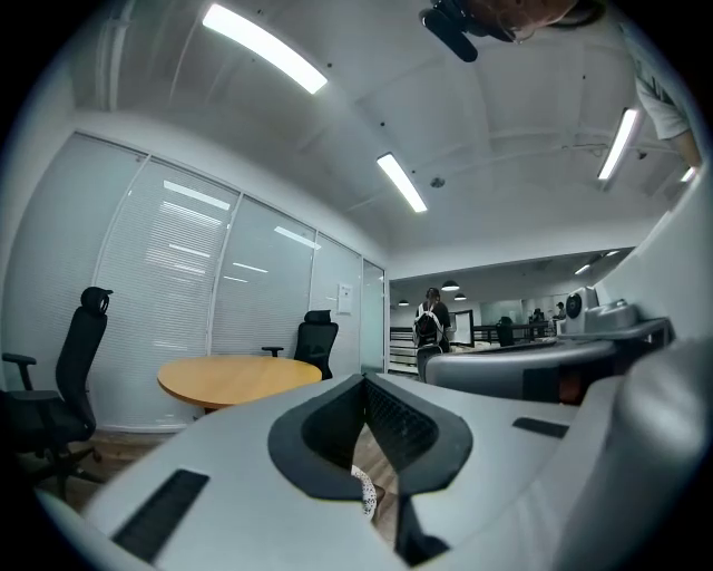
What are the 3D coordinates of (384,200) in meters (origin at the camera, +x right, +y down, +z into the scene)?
(0.541, -1.792, 3.191)

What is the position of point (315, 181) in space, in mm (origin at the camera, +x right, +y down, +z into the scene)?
(-681, -1704, 2385)

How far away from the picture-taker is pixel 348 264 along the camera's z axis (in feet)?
9.145

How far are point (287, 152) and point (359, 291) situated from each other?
2.513 metres

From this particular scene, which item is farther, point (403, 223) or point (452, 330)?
point (403, 223)

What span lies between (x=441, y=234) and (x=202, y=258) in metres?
3.885

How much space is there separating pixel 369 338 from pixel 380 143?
3.245 metres

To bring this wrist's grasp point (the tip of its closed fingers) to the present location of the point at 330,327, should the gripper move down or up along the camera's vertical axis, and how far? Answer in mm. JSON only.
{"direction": "down", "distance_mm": 370}

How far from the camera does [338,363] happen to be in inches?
90.90

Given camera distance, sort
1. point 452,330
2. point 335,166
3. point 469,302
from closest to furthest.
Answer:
1. point 452,330
2. point 335,166
3. point 469,302

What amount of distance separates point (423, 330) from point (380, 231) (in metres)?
2.741

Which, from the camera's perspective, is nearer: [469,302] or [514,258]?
[514,258]

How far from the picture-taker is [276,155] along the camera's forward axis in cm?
183.5

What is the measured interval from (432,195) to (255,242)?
3.307 m

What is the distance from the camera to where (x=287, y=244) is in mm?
1927

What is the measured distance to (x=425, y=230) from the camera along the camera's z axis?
350.9 cm

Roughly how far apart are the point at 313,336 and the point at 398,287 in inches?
186.16

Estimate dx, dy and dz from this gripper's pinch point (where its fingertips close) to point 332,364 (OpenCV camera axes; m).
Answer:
(-0.372, 1.023, 2.118)

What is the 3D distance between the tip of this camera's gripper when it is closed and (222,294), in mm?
1728

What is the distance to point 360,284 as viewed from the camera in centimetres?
297.8

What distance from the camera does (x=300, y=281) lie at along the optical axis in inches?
79.00

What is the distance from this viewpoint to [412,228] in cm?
369.6

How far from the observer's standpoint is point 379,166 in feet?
8.149

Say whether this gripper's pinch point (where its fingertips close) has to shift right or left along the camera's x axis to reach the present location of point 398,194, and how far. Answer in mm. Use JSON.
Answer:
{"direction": "right", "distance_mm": 770}

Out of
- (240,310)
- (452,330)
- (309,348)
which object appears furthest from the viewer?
(452,330)

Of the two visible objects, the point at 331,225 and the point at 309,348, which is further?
the point at 331,225

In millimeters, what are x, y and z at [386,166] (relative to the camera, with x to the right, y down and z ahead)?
(321, -1411, 1701)
